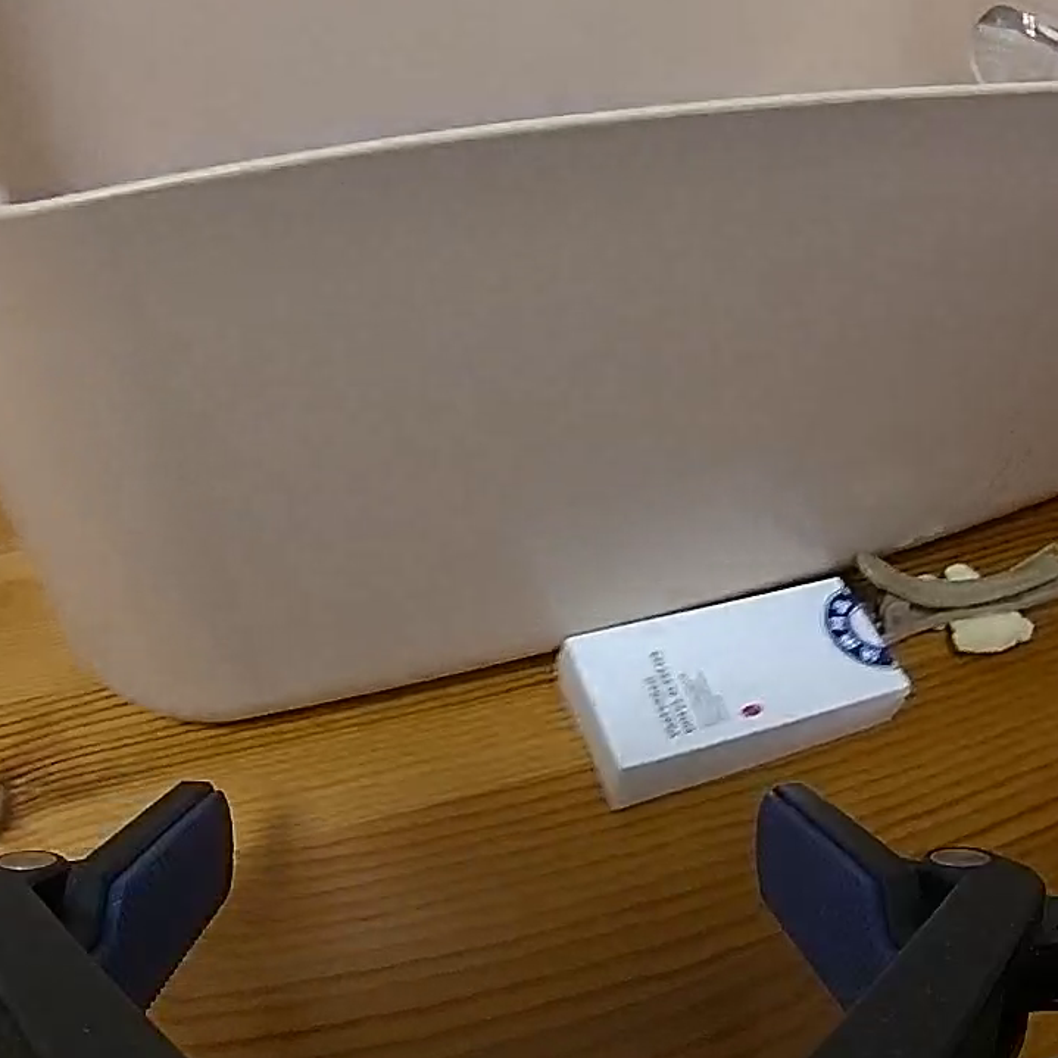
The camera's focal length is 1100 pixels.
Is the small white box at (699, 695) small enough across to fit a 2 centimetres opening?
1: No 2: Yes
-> 1
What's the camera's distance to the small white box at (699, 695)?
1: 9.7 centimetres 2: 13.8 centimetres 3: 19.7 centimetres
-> 3
